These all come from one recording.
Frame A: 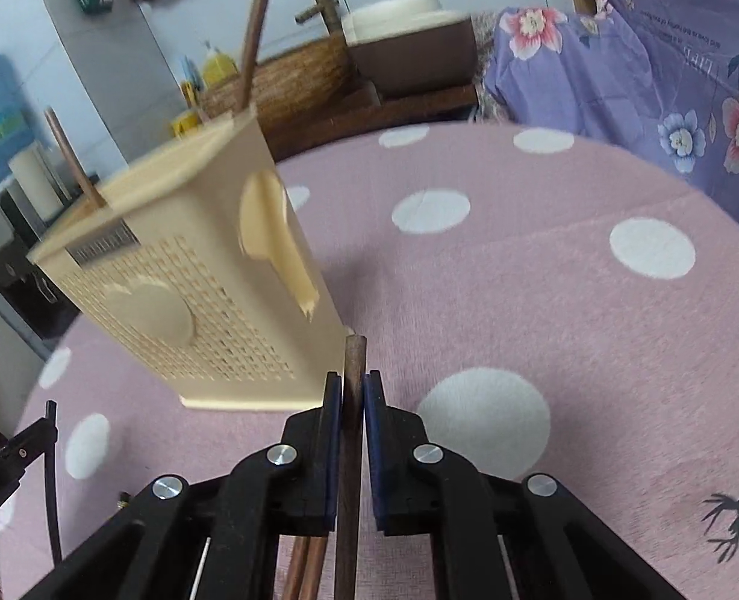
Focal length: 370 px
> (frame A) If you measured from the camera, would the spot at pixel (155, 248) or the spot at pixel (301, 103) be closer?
The spot at pixel (155, 248)
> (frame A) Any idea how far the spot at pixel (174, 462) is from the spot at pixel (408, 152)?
402 mm
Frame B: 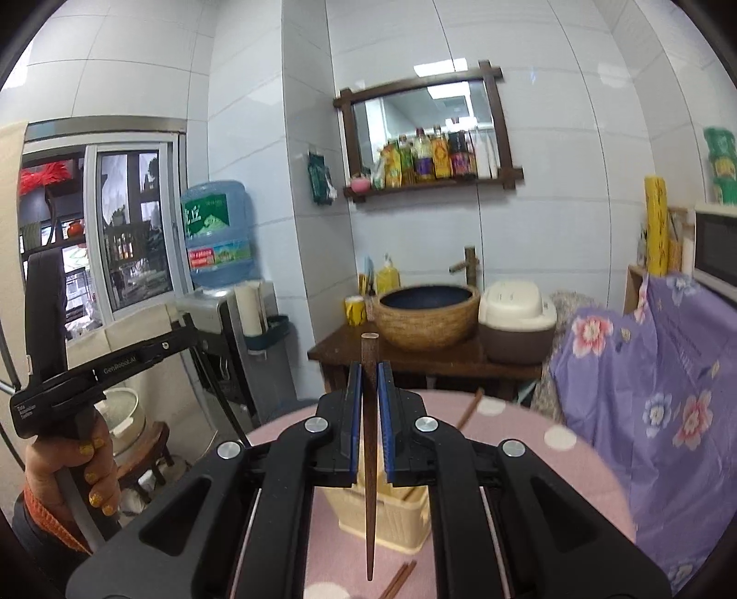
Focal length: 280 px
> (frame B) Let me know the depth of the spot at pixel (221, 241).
881 mm
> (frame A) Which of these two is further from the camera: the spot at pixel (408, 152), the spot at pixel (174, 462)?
The spot at pixel (408, 152)
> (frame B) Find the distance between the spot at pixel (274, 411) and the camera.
1068 mm
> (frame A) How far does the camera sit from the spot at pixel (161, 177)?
177 mm
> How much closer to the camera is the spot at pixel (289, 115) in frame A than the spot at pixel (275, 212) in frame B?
310 mm
